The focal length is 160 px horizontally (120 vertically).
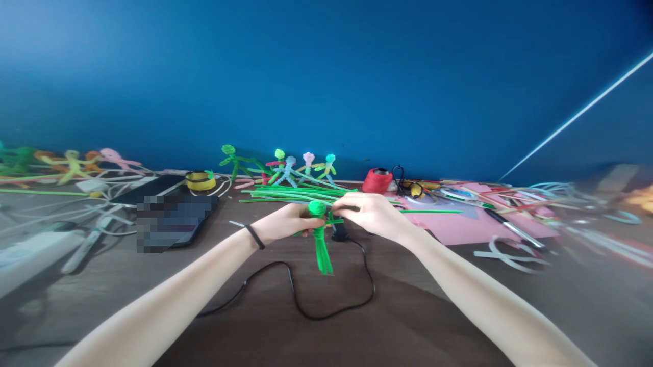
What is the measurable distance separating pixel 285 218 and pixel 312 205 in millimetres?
50

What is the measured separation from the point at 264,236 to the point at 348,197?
0.13 metres

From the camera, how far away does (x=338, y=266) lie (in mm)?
275

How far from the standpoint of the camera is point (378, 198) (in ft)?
0.74

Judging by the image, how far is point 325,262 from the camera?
0.794 feet

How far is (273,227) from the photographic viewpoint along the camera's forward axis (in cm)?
20.5

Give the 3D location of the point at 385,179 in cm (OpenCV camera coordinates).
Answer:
(17.3, -2.1, 43.4)

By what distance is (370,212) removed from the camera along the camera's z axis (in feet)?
0.72

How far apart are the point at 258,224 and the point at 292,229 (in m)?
0.04

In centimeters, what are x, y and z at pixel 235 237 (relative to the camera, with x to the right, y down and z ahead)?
(-10.2, 8.3, 19.5)

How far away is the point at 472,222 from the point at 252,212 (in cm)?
52.5

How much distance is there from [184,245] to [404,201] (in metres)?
0.51

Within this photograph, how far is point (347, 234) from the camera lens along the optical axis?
1.047 ft

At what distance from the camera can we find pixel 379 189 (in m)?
0.45

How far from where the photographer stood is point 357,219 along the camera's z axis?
23.2cm

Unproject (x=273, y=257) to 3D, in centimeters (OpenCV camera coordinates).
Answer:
(-8.1, 16.4, 27.8)

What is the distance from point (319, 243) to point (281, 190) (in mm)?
237

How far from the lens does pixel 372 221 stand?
0.22 meters
